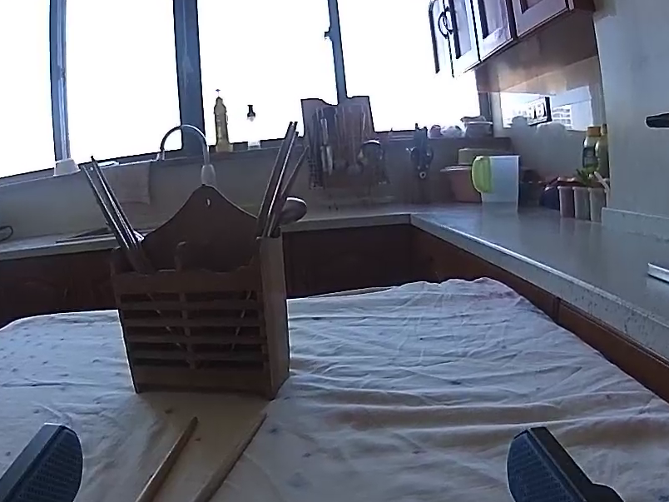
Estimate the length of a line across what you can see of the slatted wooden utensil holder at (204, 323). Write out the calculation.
True span ≈ 19.1 cm
Edge pixels: (194, 191), (204, 391)
Span in pixels = √((204 - 194)² + (391 - 191)²) = 200 px
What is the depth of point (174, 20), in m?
2.098
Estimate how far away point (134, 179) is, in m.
2.022
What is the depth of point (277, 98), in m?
2.148
